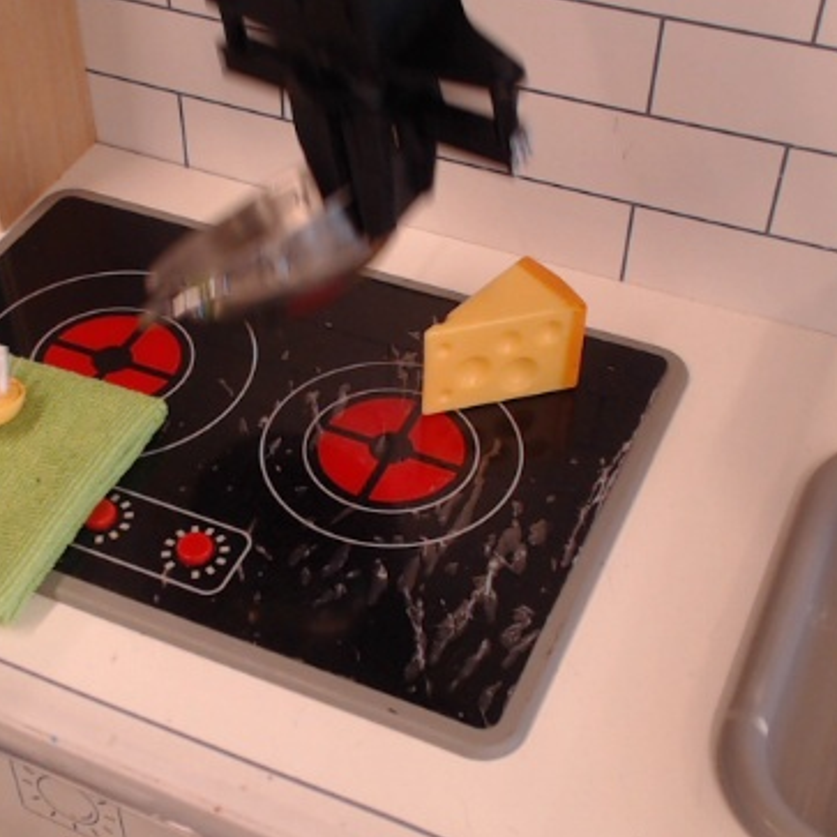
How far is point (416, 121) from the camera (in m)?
0.393
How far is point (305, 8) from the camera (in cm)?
37.5
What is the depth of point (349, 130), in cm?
42.1
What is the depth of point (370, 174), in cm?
40.8
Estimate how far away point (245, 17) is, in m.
0.399
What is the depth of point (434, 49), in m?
0.376
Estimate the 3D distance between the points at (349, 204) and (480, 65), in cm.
7.7
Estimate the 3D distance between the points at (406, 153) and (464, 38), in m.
0.036
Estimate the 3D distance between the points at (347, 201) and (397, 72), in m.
0.063
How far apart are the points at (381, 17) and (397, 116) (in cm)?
2.8
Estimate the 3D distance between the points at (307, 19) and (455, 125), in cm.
4.9
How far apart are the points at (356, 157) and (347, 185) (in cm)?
0.9
